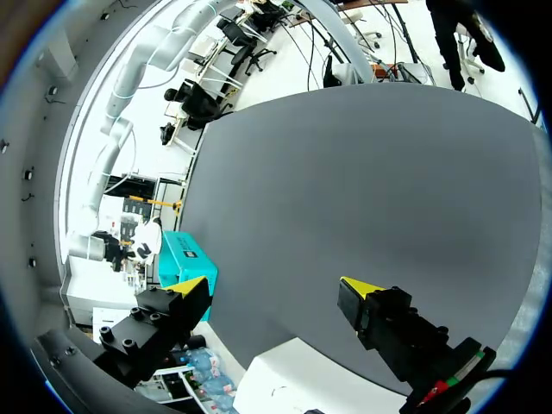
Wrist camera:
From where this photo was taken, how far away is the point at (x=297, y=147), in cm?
Close to 48.4 cm.
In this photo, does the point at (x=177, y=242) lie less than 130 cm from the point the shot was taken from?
yes
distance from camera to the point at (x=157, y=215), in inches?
Its depth is about 115.3 in.
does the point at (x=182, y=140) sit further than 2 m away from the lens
yes
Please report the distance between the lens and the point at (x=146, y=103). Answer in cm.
210.3 cm from the camera.
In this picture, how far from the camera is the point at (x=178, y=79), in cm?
The point at (x=178, y=79) sits about 231.1 cm away.
